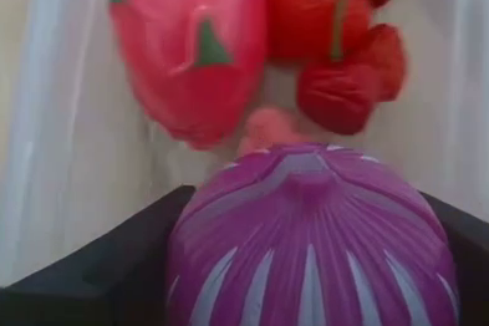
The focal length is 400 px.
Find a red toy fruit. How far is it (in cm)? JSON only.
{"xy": [336, 85], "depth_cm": 11.9}
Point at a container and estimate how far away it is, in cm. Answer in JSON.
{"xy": [96, 162], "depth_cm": 15.1}
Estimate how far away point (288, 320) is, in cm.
6.1
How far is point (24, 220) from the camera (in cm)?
15.0
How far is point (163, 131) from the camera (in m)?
0.151
